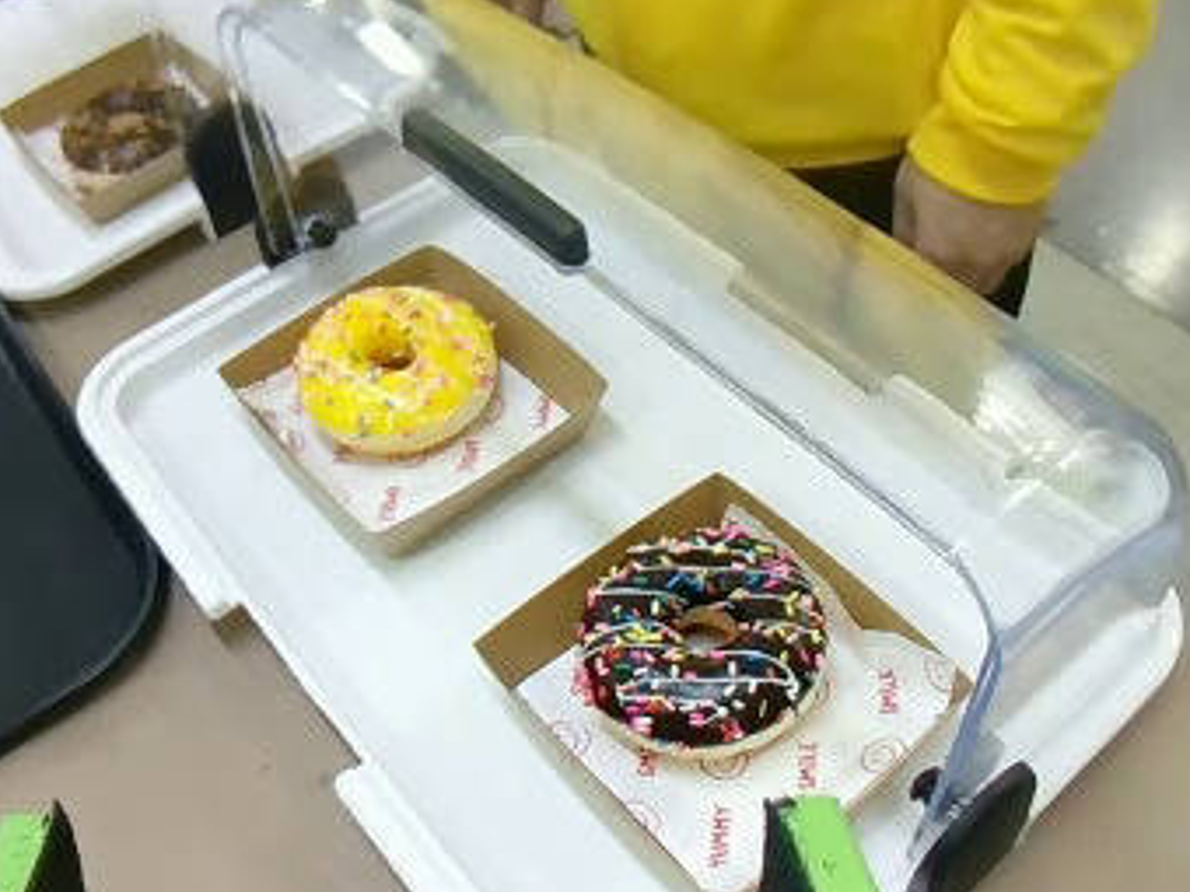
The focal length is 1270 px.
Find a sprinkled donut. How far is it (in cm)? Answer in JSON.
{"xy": [705, 631], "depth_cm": 46.1}
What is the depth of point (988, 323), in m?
0.386
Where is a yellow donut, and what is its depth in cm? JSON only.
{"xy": [397, 369], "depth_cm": 59.5}
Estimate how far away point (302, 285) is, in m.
0.652
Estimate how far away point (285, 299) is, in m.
0.647
